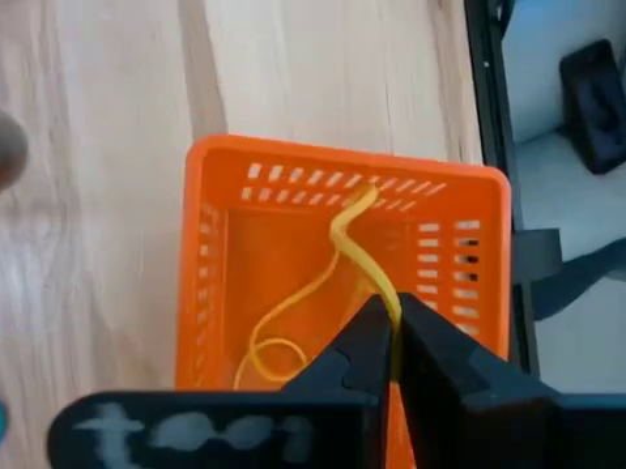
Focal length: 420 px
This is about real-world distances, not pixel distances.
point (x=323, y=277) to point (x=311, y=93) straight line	8 cm.
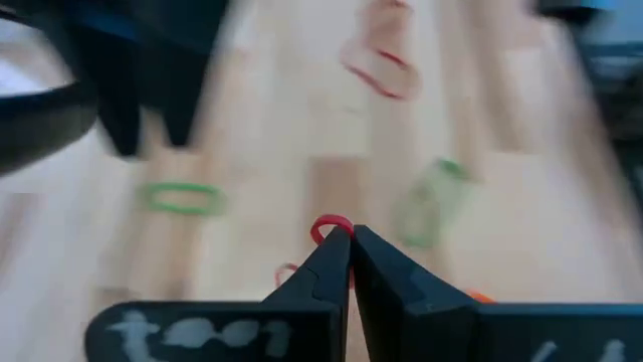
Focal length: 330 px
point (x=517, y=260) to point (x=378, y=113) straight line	16 cm.
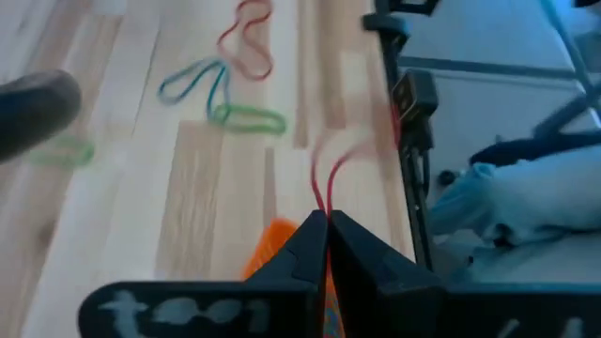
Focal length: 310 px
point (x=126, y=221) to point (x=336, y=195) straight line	19 cm.
